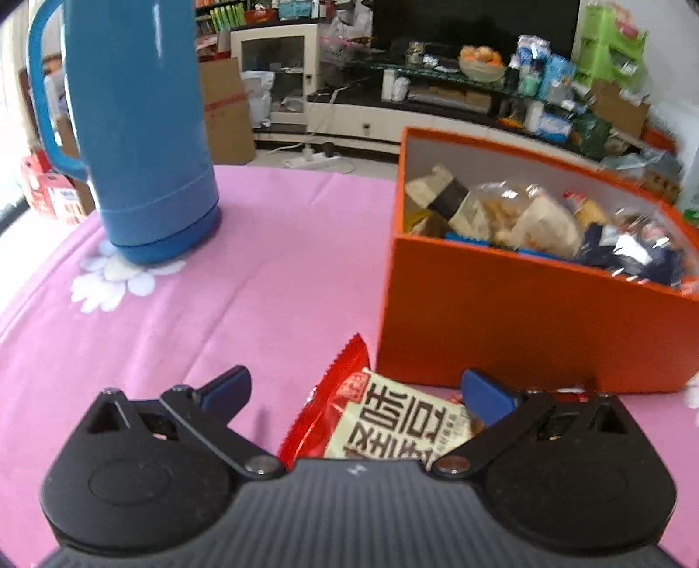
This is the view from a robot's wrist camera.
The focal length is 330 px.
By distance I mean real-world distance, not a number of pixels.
Question: Between the point at (440, 260) and the point at (286, 374), what's the distance? Tell me briefly.
Answer: roughly 11.9 centimetres

Question: Estimate how far from the lens the point at (187, 196) is. Tell me briefly.
Answer: 24.5 centimetres, roughly.

Question: closer to camera: the point at (286, 374) or the point at (85, 227)? Tell me briefly.
Answer: The point at (286, 374) is closer.

Question: Say which is nearer to the lens: the point at (545, 214) or the point at (440, 260). Tell me briefly.
Answer: It's the point at (440, 260).

Question: Tell me the distance from the viewpoint to the point at (240, 111). Tell me briefly.
Answer: The point at (240, 111) sits about 122.5 centimetres away.

Question: dist the point at (187, 196) to the point at (240, 111)? Tell me briefly.
Answer: approx 127.5 centimetres

Question: Report the depth value at the point at (338, 126). Tell me briefly.
Answer: Its depth is about 132.3 centimetres.

